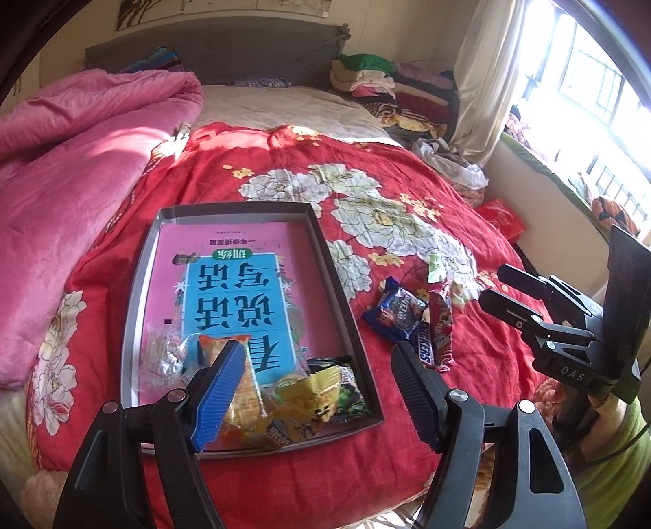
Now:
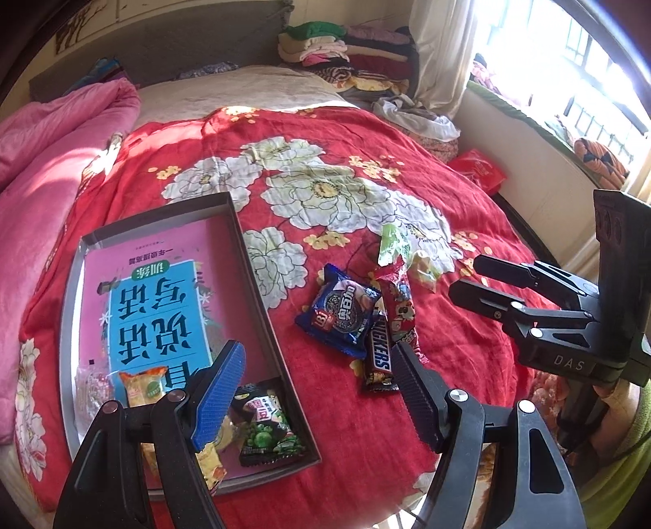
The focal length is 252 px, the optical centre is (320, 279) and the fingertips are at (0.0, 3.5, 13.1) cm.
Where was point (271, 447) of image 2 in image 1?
[347, 408]
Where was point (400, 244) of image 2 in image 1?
[442, 271]
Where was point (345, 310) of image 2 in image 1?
[402, 312]
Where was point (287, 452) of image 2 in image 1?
[356, 414]
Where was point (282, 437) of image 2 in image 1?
[356, 400]
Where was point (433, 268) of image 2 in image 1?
[463, 294]
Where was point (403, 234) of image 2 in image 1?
[443, 264]
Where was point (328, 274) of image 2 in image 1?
[389, 284]
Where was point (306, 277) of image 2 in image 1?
[370, 284]
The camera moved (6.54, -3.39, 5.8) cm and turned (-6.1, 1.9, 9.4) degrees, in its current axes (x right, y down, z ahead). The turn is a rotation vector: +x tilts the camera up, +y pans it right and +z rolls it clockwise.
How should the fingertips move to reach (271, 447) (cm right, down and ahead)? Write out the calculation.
Match in image 1: (347, 408)
Lens distortion: too large to triangulate
Estimated depth ≈ 14.4 cm
Right of the camera ≈ -3.4 cm
Down from the camera ≈ 11.7 cm
Offset = (right, down, depth) − fingertips = (-3.4, 11.7, 14.4) − (0.0, 3.5, 13.1) = (-3.4, 8.2, 1.3) cm
Between the fingers? no
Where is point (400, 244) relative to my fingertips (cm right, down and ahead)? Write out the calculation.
Match in image 1: (442, 271)
Lens distortion: too large to triangulate
Estimated depth ≈ 26.5 cm
Right of the camera ≈ 8.7 cm
Down from the camera ≈ -3.8 cm
Offset = (right, down, depth) − fingertips = (8.7, -3.8, 26.5) − (0.0, 3.5, 13.1) = (8.7, -7.3, 13.4) cm
Between the fingers? no
